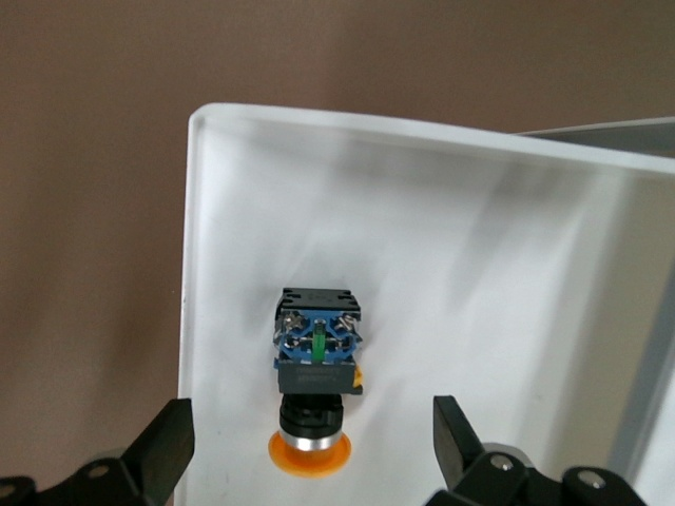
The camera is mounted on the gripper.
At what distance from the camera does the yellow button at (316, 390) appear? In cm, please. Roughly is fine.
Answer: Roughly 19 cm.
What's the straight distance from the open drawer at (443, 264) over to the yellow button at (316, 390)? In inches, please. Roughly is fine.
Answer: Estimated: 3 in.
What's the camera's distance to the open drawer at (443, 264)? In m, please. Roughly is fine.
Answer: 0.20 m.
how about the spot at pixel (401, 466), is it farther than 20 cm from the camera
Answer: Yes
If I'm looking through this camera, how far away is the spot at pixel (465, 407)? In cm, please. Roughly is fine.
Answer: It's roughly 22 cm from the lens.
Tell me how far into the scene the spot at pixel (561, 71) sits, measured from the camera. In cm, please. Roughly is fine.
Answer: Close to 40 cm.
